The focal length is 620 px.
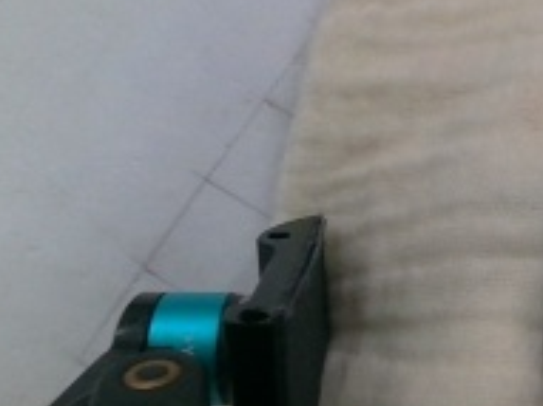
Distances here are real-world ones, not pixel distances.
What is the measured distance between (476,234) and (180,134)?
67mm

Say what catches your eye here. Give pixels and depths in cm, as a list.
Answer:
- cloth (496, 112): 8.6 cm

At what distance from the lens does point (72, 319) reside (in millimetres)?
118

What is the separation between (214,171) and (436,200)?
5.1 cm

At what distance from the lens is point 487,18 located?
0.095 meters

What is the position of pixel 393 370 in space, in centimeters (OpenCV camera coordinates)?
(1.7, 2.3, 8.1)

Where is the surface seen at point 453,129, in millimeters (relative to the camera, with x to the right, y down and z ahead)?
(26, -11, 87)

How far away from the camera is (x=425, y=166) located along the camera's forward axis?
0.286 feet

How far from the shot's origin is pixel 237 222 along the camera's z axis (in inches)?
4.69

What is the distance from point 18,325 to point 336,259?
62 mm

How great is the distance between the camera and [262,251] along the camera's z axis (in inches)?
3.44

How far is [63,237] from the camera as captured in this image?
0.405 feet

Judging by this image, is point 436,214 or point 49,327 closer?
point 436,214

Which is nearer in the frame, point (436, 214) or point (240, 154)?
point (436, 214)

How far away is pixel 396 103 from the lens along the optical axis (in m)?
0.093

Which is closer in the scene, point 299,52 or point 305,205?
point 305,205

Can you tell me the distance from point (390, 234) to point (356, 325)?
1.4 centimetres

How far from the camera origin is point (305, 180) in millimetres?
99
